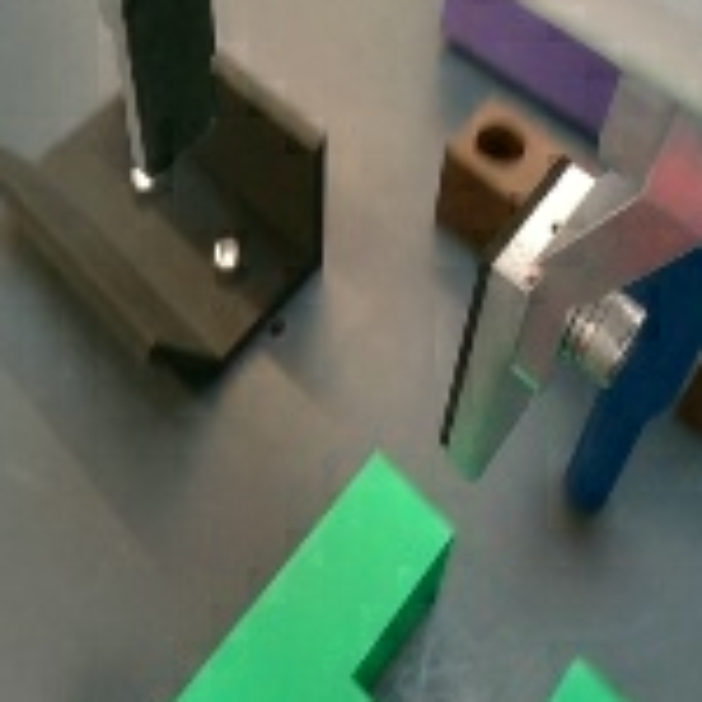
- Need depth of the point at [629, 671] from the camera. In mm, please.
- From the viewpoint of this photo, the point at [629, 671] is 227 millimeters away.
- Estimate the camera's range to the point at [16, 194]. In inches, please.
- The distance between the lens and the point at [16, 194] is 10.1 inches.
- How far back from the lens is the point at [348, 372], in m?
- From the lens, the point at [348, 372] is about 0.274 meters away.
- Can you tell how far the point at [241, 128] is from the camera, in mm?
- The point at [241, 128] lies at roughly 282 millimeters from the camera.
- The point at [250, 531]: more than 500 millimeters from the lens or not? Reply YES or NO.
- NO
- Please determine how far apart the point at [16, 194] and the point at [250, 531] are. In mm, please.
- distance from the point at [16, 194] to the point at [250, 531] is roughly 126 millimeters
